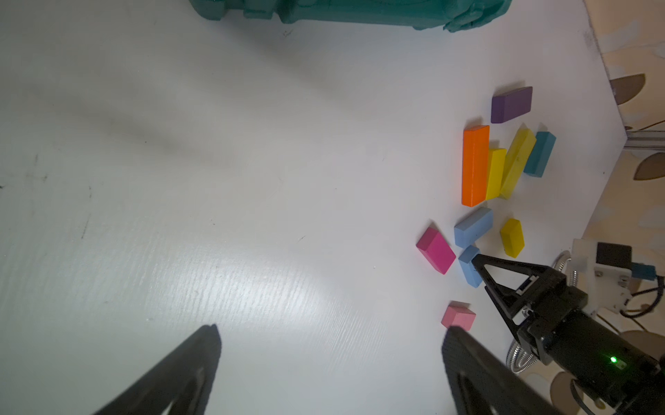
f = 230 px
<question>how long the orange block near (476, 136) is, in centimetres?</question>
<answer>9.0 cm or so.</answer>
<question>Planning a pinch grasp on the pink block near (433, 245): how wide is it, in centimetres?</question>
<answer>My estimate is 3.2 cm.</answer>
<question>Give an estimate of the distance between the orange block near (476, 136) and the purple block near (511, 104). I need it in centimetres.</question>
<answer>About 6.7 cm.</answer>
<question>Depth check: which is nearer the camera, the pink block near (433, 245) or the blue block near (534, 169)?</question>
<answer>It's the pink block.</answer>
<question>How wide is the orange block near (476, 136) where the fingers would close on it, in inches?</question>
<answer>Just about 1.2 in.</answer>
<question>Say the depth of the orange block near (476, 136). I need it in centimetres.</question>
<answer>Looks like 26.5 cm.</answer>
